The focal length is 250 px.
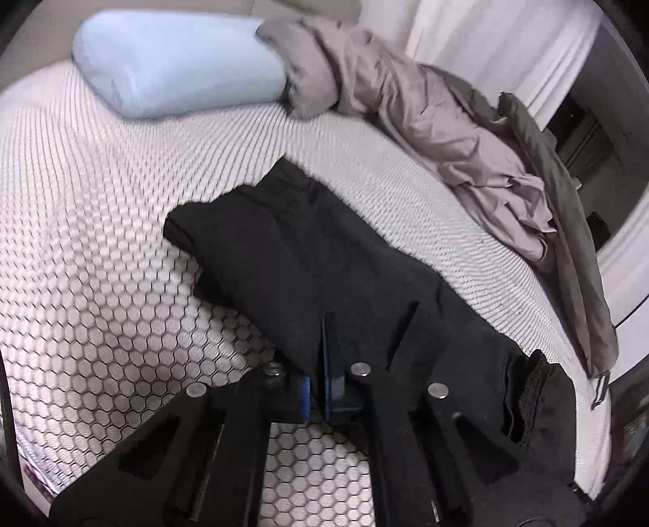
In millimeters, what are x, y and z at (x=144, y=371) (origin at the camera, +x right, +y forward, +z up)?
(-114, 122, -73)

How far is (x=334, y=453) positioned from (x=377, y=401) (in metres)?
0.118

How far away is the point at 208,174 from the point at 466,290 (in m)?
0.405

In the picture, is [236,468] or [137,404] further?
[137,404]

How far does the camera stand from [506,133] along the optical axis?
67.2cm

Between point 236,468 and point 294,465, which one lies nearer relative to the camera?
point 236,468

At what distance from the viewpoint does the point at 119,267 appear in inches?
6.02

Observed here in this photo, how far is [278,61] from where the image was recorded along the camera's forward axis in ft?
1.304

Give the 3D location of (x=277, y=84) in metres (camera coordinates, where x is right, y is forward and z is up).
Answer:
(-0.084, 0.418, 0.362)

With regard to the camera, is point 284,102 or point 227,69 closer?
point 227,69

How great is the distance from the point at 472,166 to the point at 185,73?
65.3cm

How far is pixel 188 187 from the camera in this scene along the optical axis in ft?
0.788

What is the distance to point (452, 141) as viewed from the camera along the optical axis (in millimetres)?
523

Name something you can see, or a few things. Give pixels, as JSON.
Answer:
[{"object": "pale blue pillow", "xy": [179, 65]}, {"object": "honeycomb-patterned white mattress", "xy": [102, 284]}]

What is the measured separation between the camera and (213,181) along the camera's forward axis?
0.856 feet

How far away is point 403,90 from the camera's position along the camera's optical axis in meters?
0.520

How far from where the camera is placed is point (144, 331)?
0.138 m

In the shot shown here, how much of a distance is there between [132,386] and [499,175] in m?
0.782
